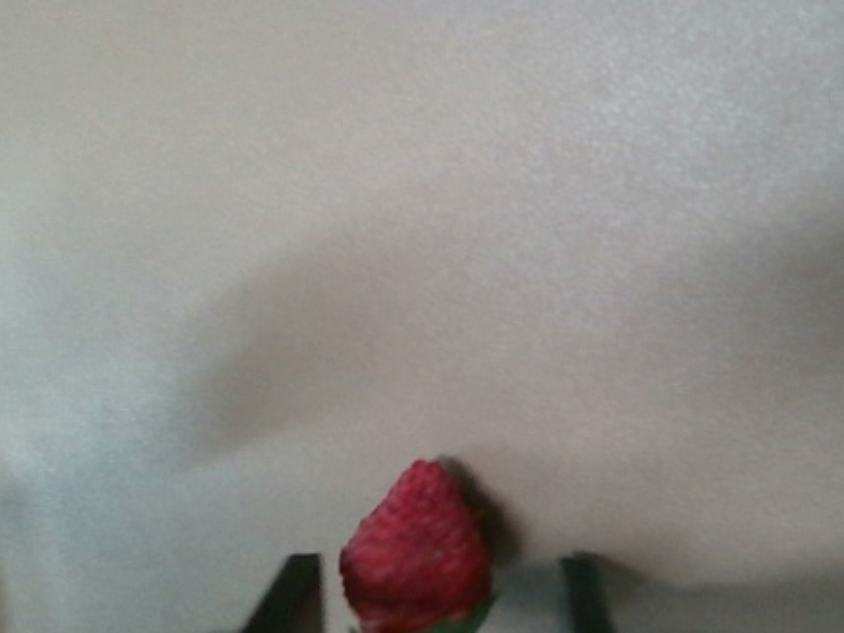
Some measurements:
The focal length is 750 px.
Quick one: gripper-relative move to the strawberry, all three components? Reply in plain English. Answer: To get to the strawberry: 0.5 cm to the left, 1.2 cm up and 1.2 cm back.
